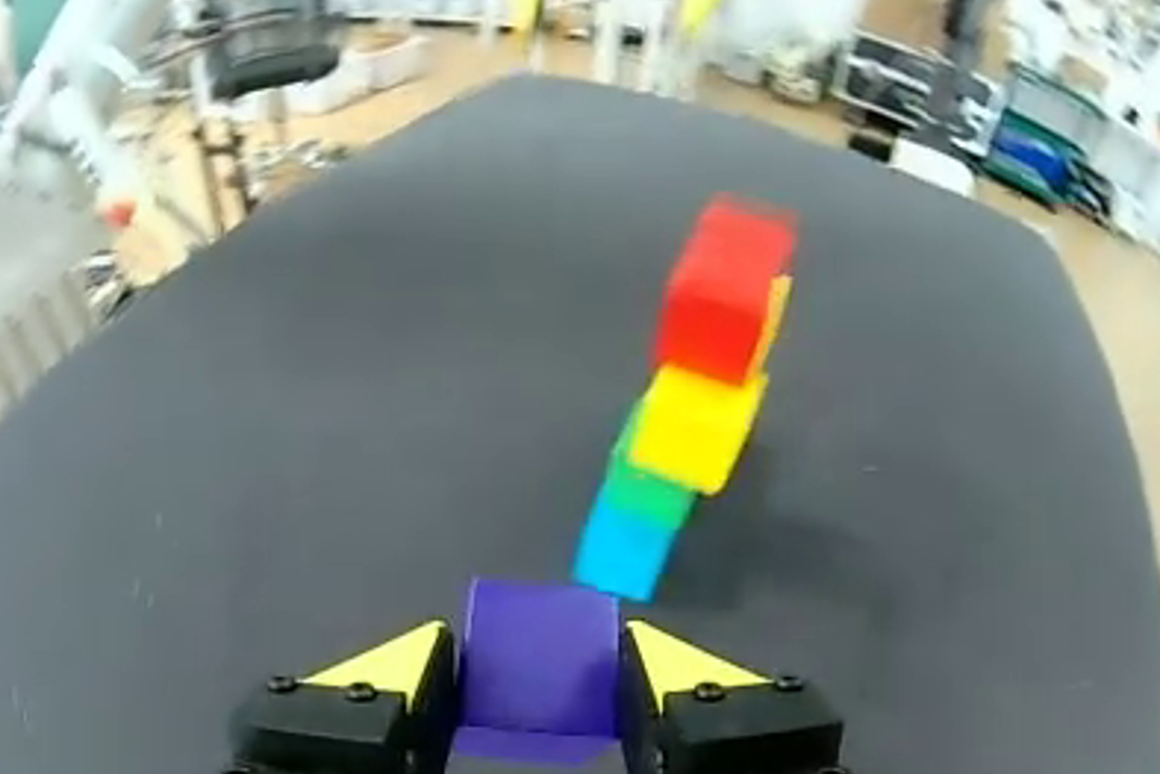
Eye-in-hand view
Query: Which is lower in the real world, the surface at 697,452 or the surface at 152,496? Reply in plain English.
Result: The surface at 152,496 is lower.
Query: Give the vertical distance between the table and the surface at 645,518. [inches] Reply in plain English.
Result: It's 1.5in up.
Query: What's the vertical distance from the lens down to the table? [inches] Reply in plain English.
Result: The camera is at 8.5in.
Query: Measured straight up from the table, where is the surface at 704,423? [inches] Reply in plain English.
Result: Its height is 3.3in.
